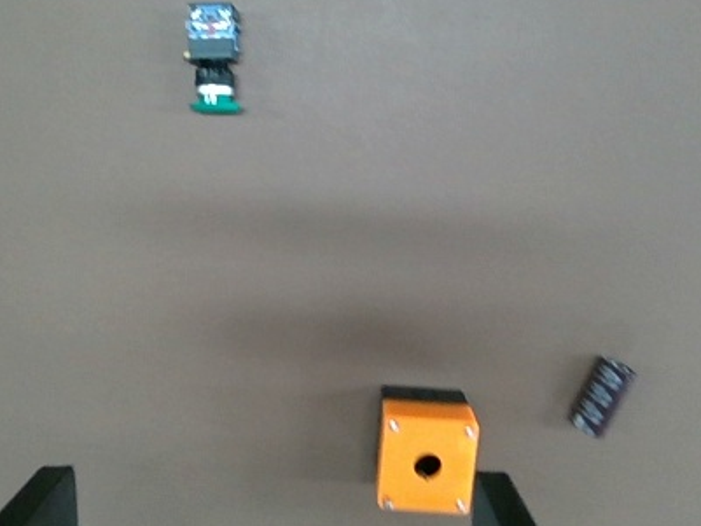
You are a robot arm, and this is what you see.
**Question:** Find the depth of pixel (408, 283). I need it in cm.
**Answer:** Roughly 56.6cm.

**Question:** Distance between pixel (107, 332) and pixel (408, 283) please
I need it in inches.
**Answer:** Roughly 10.2in.

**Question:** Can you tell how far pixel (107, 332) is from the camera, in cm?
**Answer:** Roughly 57.1cm.

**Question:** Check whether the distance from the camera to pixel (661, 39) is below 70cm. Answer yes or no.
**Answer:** Yes.

